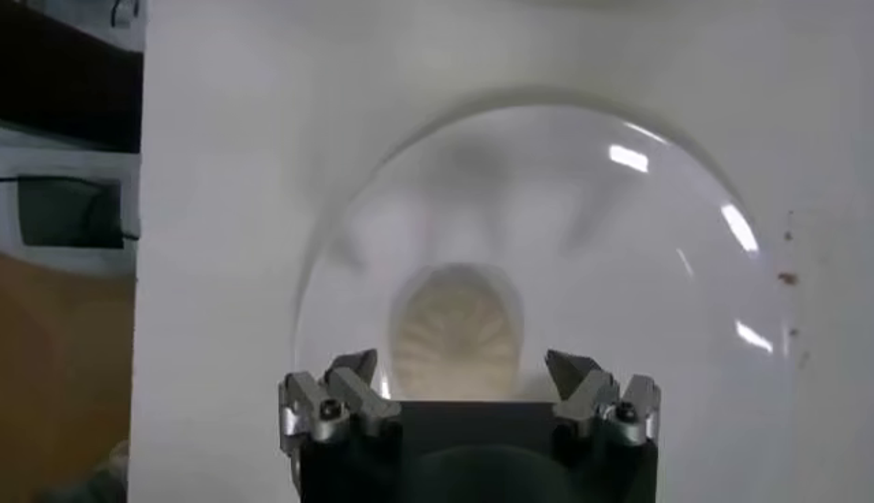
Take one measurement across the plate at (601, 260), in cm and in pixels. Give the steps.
Actual size ~ 30.8 cm
Edge pixels: (353, 203), (788, 363)
Apparent size = sqrt((788 - 353)**2 + (363 - 203)**2) = 463 px
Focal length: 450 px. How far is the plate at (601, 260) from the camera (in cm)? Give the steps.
Depth = focal length * actual size / apparent size = 450 * 30.8 / 463 = 29.9 cm
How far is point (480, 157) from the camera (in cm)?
28.3
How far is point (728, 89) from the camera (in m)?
0.313
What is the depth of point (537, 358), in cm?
29.8
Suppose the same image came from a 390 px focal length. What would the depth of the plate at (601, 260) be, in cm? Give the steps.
Depth = focal length * actual size / apparent size = 390 * 30.8 / 463 = 25.9 cm
